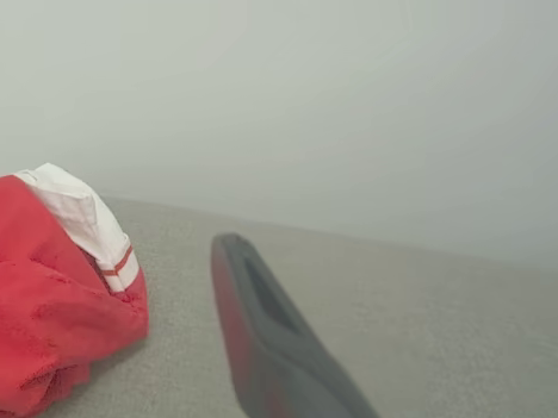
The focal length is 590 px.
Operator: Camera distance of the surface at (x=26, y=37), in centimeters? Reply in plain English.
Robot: Its depth is about 66.2 cm.
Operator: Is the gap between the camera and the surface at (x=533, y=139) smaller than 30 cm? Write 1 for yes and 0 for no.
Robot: 0
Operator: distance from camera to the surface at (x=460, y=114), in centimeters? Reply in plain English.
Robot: Estimated at 68.6 cm.
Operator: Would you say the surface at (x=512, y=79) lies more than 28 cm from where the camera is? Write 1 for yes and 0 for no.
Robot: 1
